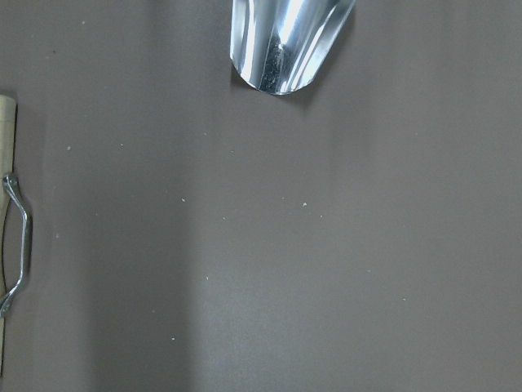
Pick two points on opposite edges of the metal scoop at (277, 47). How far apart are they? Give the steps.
Physical span: about 7.8 cm
Opposite edges: (231, 47), (330, 47)
Apparent span = 330 - 231 = 99 px
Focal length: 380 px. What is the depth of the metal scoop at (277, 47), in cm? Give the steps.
Distance from the camera = focal length * physical span / apparent span = 380 * 7.8 / 99 = 29.9 cm
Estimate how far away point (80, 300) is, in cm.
32.1
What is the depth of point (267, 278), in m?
0.327
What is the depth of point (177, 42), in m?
0.314
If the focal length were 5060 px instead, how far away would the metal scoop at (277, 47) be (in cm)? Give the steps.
Distance from the camera = focal length * physical span / apparent span = 5060 * 7.8 / 99 = 398.7 cm
